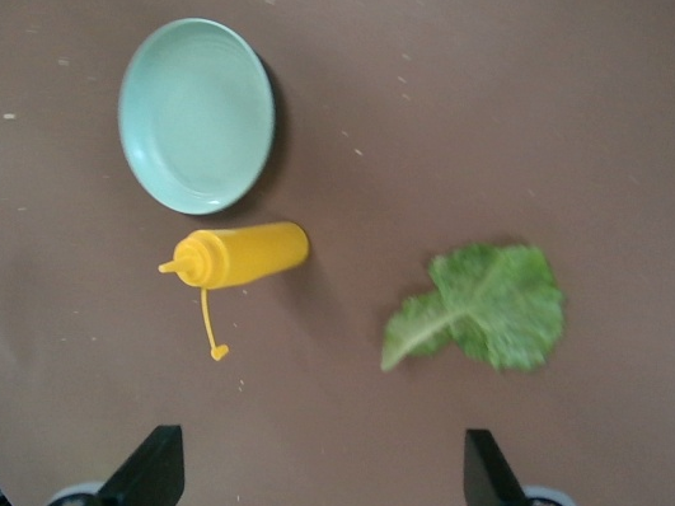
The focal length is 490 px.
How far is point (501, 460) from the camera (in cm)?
12.5
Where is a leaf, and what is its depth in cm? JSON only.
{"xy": [497, 300], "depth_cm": 42.4}
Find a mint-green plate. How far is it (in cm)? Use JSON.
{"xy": [197, 107], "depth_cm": 53.0}
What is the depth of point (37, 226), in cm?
66.3
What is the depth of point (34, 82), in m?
0.63
